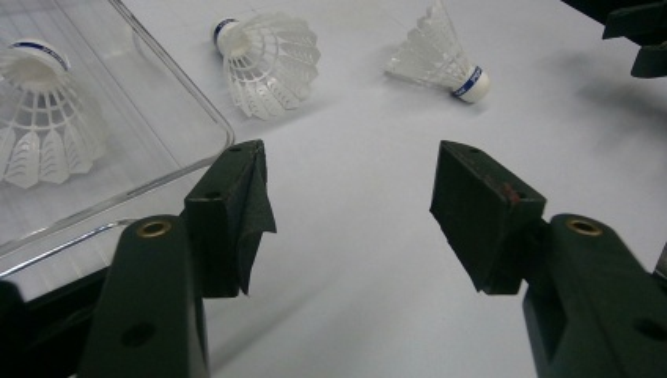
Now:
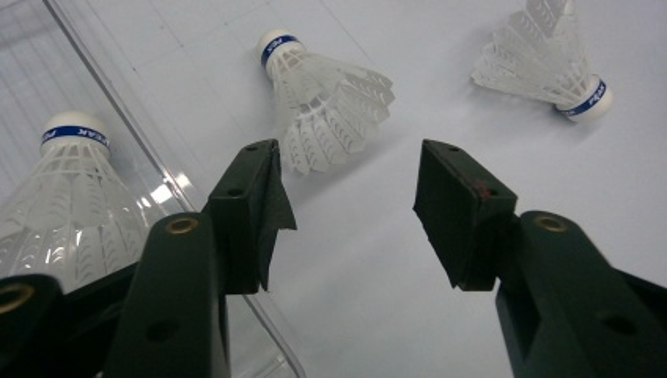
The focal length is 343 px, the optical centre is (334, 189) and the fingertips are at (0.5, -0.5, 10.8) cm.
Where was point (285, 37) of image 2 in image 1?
[230, 19]
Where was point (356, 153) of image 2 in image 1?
[292, 109]
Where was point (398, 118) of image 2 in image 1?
[329, 90]
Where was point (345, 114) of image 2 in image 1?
[283, 80]
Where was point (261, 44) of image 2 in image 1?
[212, 28]
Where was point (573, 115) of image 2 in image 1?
[464, 93]
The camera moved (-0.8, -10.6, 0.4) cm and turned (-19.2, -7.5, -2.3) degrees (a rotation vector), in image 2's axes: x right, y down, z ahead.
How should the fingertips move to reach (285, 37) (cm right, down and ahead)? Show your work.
In image 1: (230, 19)
Lens distortion: small
Without the rotation = (230, 19) rotated by (19.2, 7.5, 2.3) degrees = (267, -155)
Disparity in y = -155 − 37 = -192 px
Pixels from centre = -155 − 189 = -344 px
Depth = (focal length × move down − pixels from centre × move ahead) ÷ disparity = (343 × (-10.6) − (-344) × 0.4) ÷ (-192) = (-3635.8 − (-137.6)) ÷ (-192) = -3498.2 ÷ (-192) = 18.2 cm
Right of the camera = (x − centre x) × depth ÷ focal length = (285 − 334) × 18.2 ÷ 343 = -2.6 cm
Down from the camera = (y − centre y) × depth ÷ focal length = (37 − 189) × 18.2 ÷ 343 = -8.1 cm
From the fingertips = (right, down, depth) − fingertips = (-2.6, -8.1, 18.2) − (0.5, -0.5, 10.8) = (-3.1, -7.6, 7.4) cm
Between the fingers? no
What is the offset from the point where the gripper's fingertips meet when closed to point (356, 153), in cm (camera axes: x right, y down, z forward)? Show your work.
In image 1: (292, 109)
Lens distortion: small
Without the rotation = (292, 109) rotated by (19.2, 7.5, 2.3) degrees = (341, -28)
Disparity in y = -28 − 153 = -181 px
Pixels from centre = -28 − 189 = -217 px
Depth = (focal length × move down − pixels from centre × move ahead) ÷ disparity = (343 × (-10.6) − (-217) × 0.4) ÷ (-181) = (-3635.8 − (-86.8)) ÷ (-181) = -3549 ÷ (-181) = 19.6 cm
Right of the camera = (x − centre x) × depth ÷ focal length = (356 − 334) × 19.6 ÷ 343 = 1.3 cm
Down from the camera = (y − centre y) × depth ÷ focal length = (153 − 189) × 19.6 ÷ 343 = -2.1 cm
From the fingertips = (right, down, depth) − fingertips = (1.3, -2.1, 19.6) − (0.5, -0.5, 10.8) = (0.8, -1.6, 8.8) cm
Between the fingers? no
